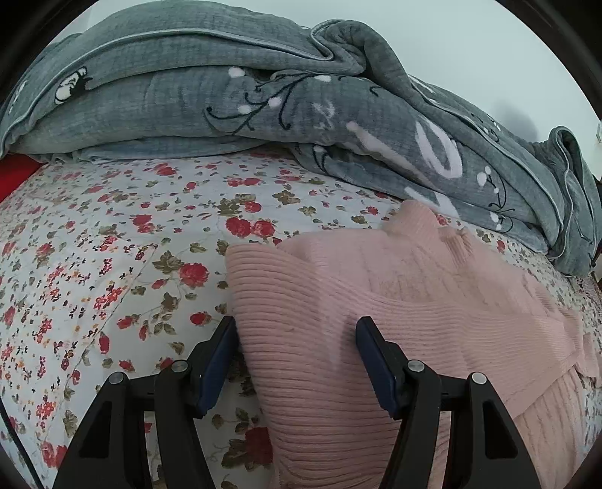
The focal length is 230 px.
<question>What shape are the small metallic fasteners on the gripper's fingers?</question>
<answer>They are round.</answer>
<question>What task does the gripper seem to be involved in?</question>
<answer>It seems to be handling or folding a piece of clothing on a bed.</answer>
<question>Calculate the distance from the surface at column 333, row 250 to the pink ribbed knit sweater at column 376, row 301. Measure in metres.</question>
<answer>0.047 m</answer>
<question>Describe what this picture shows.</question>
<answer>Two dark gripper fingers reach over a pink ribbed garment lying on a floral sheet, with a bunched-up grey blanket behind it.</answer>
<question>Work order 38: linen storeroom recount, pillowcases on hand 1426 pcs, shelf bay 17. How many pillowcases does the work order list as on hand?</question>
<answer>1426 pcs</answer>
